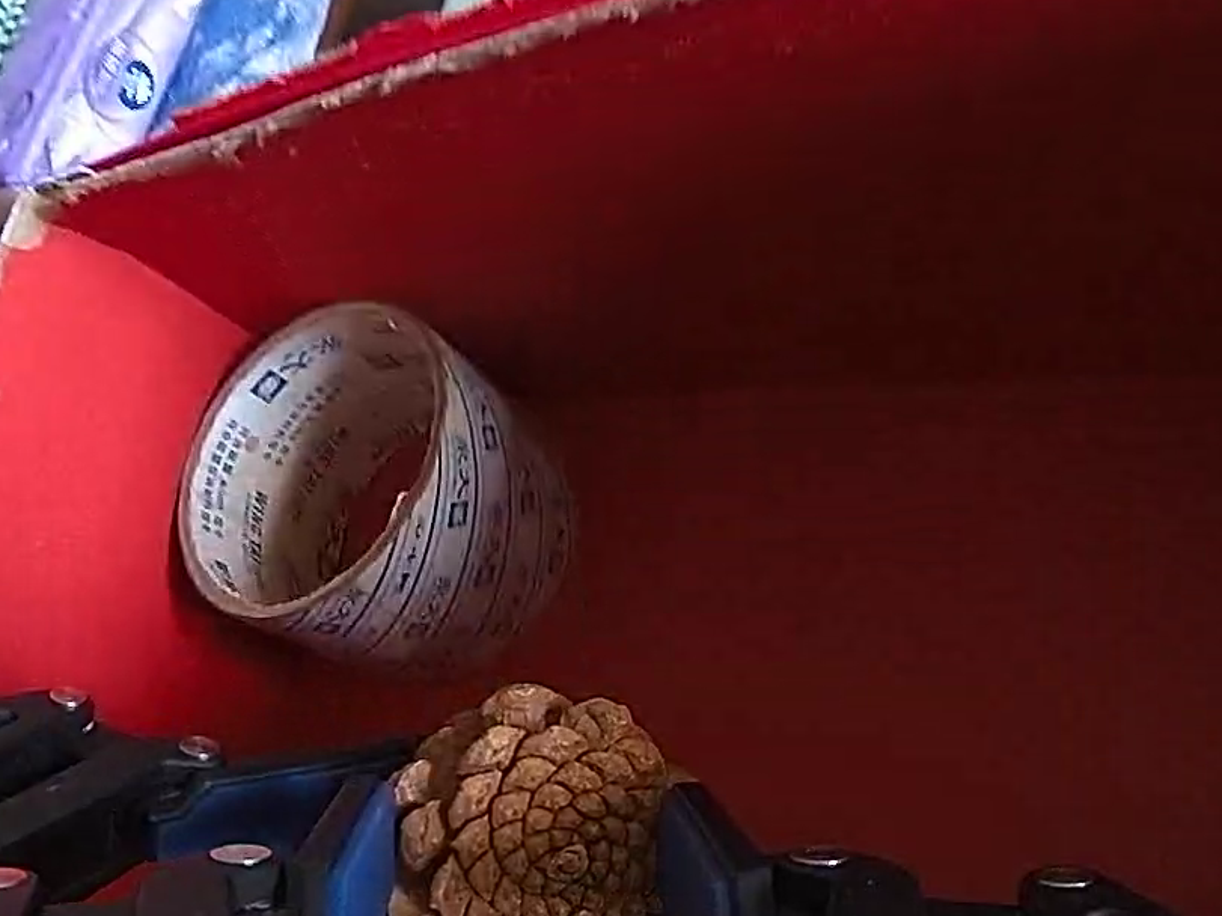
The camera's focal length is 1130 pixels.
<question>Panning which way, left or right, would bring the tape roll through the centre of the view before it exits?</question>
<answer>left</answer>
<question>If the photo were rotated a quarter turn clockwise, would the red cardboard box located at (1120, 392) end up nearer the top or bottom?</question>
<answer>bottom</answer>
